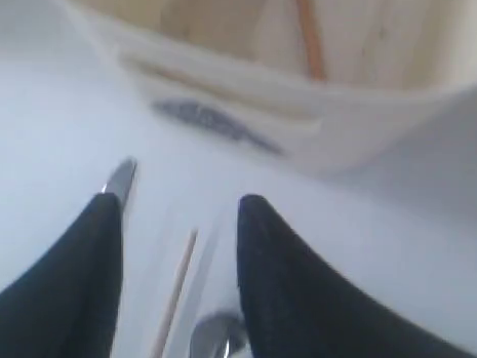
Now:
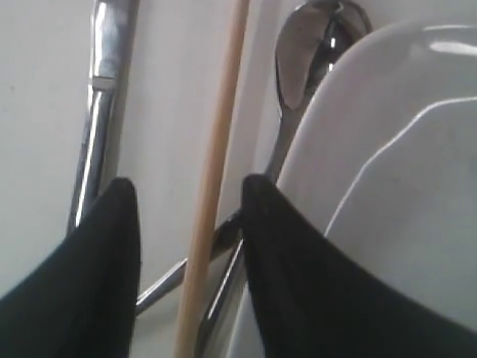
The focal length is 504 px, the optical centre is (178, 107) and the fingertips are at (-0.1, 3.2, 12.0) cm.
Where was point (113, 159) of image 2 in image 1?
out of view
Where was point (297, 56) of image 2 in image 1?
[207, 348]
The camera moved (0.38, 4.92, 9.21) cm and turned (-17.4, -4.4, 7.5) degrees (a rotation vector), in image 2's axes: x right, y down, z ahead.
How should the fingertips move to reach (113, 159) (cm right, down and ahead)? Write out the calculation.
Match in image 1: out of view, so can't triangulate
Depth by eye ≈ 19.0 cm
Right of the camera = (x - centre x) · depth / focal length = (113 - 178) · 19.0 / 504 = -2.5 cm
Down from the camera = (y - centre y) · depth / focal length = (159 - 107) · 19.0 / 504 = 2.0 cm
From the fingertips = (right, down, depth) - fingertips = (-2.5, 2.0, 19.0) - (-0.1, 3.2, 12.0) = (-2.4, -1.2, 7.0) cm
Between the fingers? no
